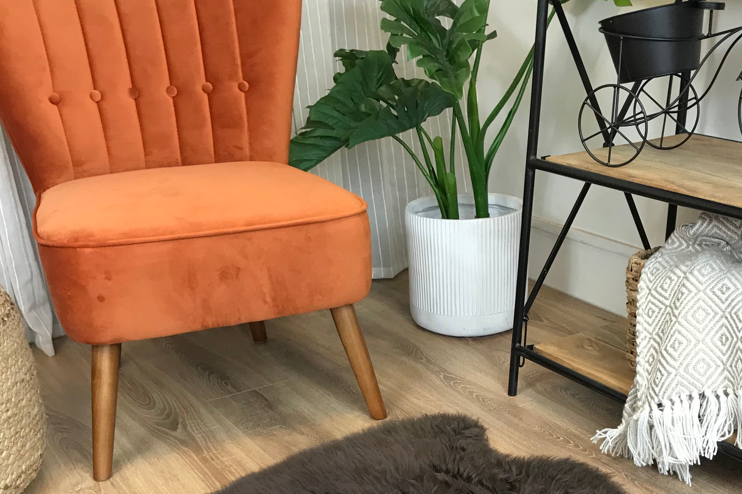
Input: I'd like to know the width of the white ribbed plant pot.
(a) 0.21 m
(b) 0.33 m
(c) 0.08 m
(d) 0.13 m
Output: (a) 0.21 m
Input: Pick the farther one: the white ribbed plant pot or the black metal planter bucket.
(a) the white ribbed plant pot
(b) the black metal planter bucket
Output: (a) the white ribbed plant pot
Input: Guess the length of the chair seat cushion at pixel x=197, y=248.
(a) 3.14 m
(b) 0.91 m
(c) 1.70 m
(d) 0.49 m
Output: (d) 0.49 m
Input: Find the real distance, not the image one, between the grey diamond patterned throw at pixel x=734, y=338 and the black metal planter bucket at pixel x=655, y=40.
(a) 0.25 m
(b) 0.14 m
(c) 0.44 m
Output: (c) 0.44 m
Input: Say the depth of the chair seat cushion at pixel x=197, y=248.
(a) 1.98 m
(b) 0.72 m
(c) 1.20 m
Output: (a) 1.98 m
